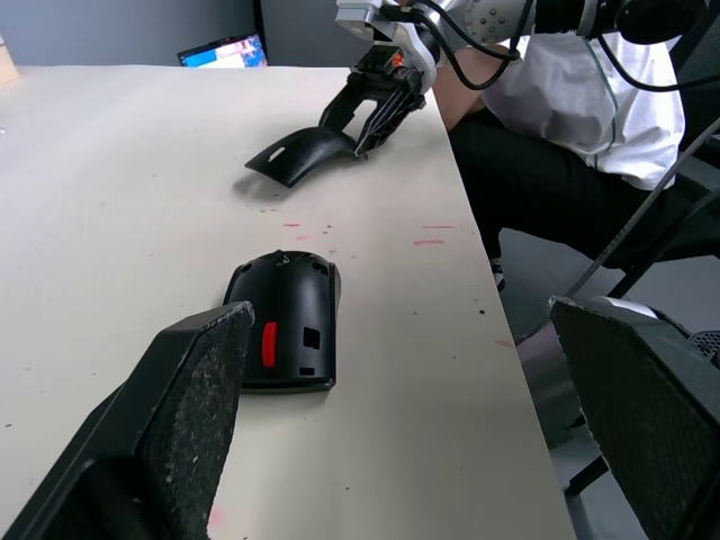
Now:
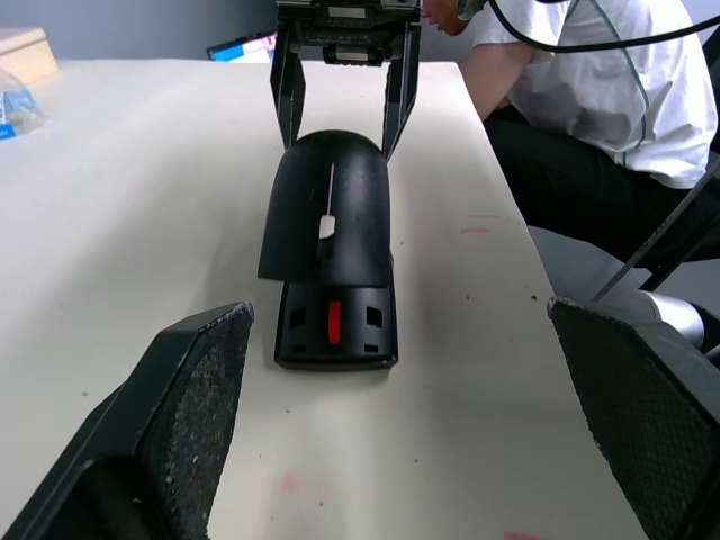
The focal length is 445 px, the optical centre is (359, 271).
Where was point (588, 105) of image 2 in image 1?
[559, 108]
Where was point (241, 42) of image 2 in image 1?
[213, 46]
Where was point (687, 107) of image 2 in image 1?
[655, 110]
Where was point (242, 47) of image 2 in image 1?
[215, 52]
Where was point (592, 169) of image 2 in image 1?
[564, 171]
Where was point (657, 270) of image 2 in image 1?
[630, 270]
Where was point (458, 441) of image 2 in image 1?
[392, 466]
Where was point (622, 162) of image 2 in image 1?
[594, 164]
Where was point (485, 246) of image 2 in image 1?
[438, 258]
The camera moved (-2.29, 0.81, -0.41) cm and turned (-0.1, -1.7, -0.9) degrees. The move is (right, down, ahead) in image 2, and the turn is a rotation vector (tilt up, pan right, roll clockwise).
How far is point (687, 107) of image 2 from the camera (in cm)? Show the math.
Match in image 1: (655, 110)
Lens distortion: too large to triangulate
Depth by eye: about 78.8 cm
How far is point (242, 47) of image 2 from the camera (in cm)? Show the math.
Match in image 1: (215, 52)
Lens distortion: small
Without the rotation = (215, 52) rotated by (0.1, 1.7, 0.9) degrees = (233, 51)
Disparity in x = 233 - 242 = -9 px, too small to triangulate
Depth by eye: about 97.6 cm
